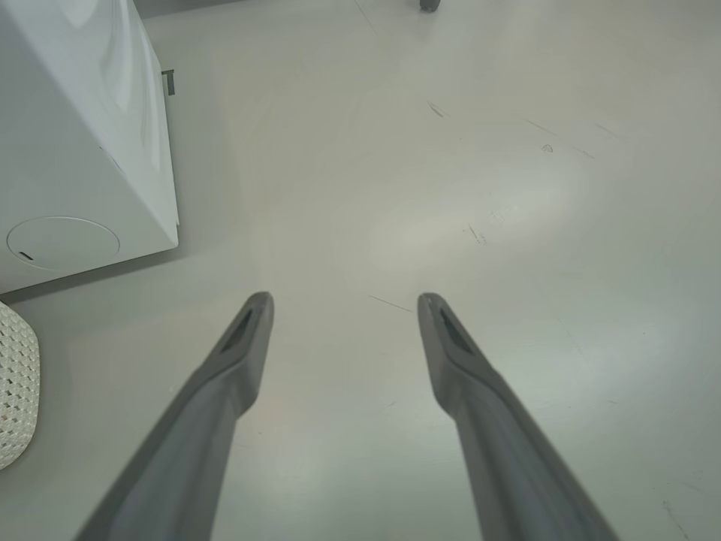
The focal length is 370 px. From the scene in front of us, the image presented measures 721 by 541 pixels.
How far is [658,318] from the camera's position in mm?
487

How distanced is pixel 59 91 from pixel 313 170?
36.7 cm

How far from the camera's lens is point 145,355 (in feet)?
1.399

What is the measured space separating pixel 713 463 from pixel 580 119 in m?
0.560

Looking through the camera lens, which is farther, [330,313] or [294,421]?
[330,313]

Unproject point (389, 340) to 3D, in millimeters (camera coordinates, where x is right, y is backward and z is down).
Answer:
(36, -456, 87)

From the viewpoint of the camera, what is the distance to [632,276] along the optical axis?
52.1cm

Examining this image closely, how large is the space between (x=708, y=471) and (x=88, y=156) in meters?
0.718

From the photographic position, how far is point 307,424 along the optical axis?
39.6 cm

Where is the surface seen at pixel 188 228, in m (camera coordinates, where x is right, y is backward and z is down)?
(-0.259, -0.533, -0.064)

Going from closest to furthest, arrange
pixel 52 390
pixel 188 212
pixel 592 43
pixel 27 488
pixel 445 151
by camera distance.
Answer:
pixel 27 488, pixel 52 390, pixel 188 212, pixel 445 151, pixel 592 43

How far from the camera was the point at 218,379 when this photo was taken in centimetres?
7.5

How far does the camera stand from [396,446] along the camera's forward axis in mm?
389

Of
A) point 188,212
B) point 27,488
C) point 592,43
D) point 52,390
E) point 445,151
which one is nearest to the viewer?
point 27,488

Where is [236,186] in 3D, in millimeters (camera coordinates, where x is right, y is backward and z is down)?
(-200, -581, -134)

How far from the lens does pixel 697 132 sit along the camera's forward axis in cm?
68.7

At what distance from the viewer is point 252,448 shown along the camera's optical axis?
0.379 metres

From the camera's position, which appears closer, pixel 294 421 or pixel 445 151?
pixel 294 421

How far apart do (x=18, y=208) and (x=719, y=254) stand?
0.886 metres

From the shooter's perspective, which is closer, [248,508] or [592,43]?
[248,508]

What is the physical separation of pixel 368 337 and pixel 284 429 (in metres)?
0.148

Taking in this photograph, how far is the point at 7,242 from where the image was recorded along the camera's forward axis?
361mm

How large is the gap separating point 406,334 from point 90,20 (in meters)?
0.496
